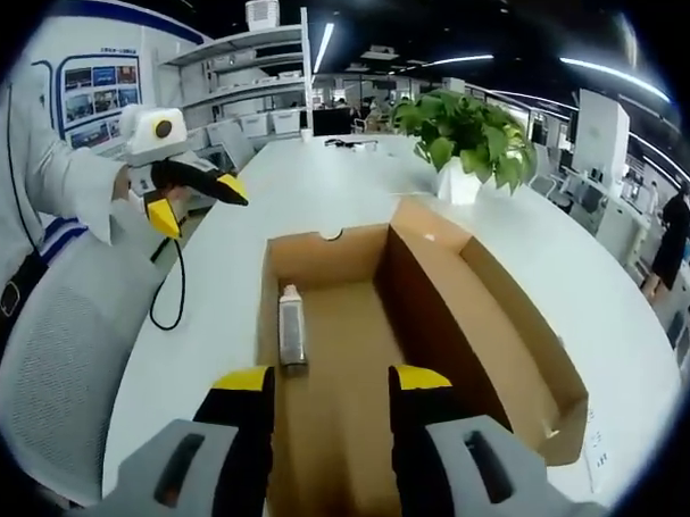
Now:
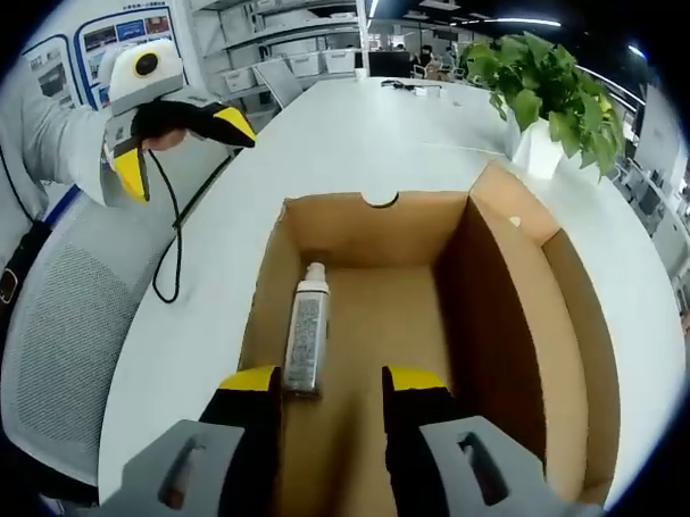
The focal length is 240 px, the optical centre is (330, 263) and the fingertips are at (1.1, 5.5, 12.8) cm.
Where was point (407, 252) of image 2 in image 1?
[354, 270]
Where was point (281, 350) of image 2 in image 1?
[274, 351]
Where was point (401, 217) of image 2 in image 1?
[346, 245]
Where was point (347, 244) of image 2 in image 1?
[311, 269]
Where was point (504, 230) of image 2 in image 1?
[420, 245]
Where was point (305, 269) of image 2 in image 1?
[282, 290]
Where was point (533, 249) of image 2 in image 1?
[451, 255]
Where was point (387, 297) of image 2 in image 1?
[343, 303]
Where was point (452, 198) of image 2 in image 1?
[379, 228]
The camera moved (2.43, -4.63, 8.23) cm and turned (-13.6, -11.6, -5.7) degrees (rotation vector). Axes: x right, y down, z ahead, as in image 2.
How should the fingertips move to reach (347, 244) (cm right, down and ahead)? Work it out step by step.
Same point in image 1: (311, 269)
Lens distortion: small
With the camera's turn undone = (311, 269) rotated by (13.6, 11.6, 5.7) degrees = (362, 212)
Disparity in y = 212 - 244 = -32 px
Pixels from centre = 212 - 263 = -51 px
Depth = (focal length × move down - pixels from centre × move ahead) / disparity = (240 × (-4.63) - (-51) × 8.23) / (-32) = (-1111.2 - (-419.73)) / (-32) = -691.47 / (-32) = 21.6 cm
Right of the camera = (x - centre x) × depth / focal length = (347 - 330) × 21.6 / 240 = 1.5 cm
Down from the camera = (y - centre y) × depth / focal length = (244 - 263) × 21.6 / 240 = -1.7 cm
Offset = (right, down, depth) - fingertips = (1.5, -1.7, 21.6) - (1.1, 5.5, 12.8) = (0.4, -7.2, 8.8) cm
Between the fingers? no
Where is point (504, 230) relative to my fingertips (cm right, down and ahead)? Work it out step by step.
Same point in image 1: (420, 245)
Lens distortion: too large to triangulate
Depth by eye ≈ 15.4 cm
Right of the camera ≈ 13.9 cm
Down from the camera ≈ -2.7 cm
Offset = (right, down, depth) - fingertips = (13.9, -2.7, 15.4) - (1.1, 5.5, 12.8) = (12.8, -8.2, 2.6) cm
Between the fingers? no
